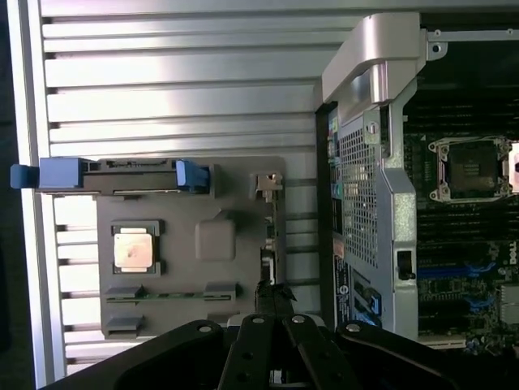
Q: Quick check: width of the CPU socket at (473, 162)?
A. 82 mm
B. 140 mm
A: A
